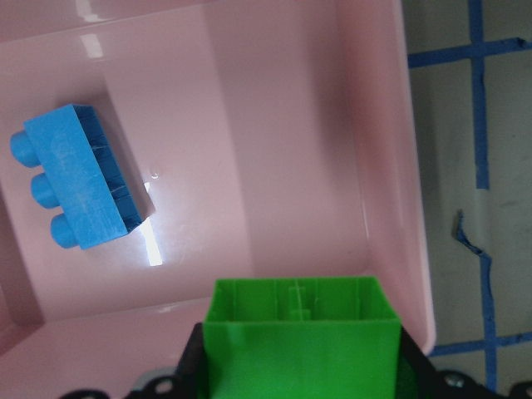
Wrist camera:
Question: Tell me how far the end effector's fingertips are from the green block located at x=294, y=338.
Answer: 3.8 centimetres.

